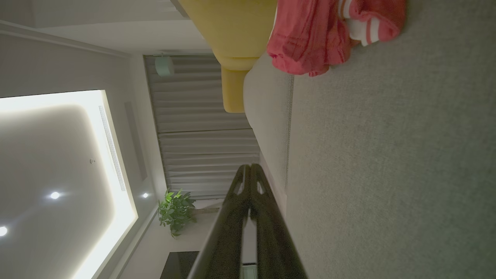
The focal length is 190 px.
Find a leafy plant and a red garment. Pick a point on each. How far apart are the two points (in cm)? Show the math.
Leafy plant: at (176, 207), depth ≈ 330.2 cm
Red garment: at (310, 43), depth ≈ 16.1 cm
Gap across the image ≈ 163.7 cm
Depth gap = 330.2 - 16.1 = 314.1 cm
Total distance = sqrt(gap across the image^2 + depth gap^2) = sqrt(163.7^2 + 314.1^2) = 354.2 cm
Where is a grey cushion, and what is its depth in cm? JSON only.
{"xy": [391, 191], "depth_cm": 14.1}
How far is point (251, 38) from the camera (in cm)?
82.6
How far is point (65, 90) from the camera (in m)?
2.005
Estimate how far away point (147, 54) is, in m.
3.044
